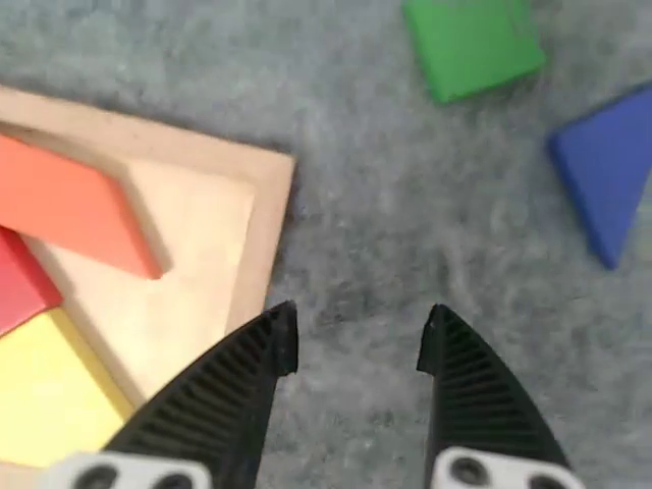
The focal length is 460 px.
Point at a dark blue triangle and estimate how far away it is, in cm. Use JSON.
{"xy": [609, 167], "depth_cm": 14.9}
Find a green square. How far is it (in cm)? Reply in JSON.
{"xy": [474, 43], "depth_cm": 14.4}
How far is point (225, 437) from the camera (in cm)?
8.2
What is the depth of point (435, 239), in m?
0.154
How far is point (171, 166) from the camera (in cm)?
14.2
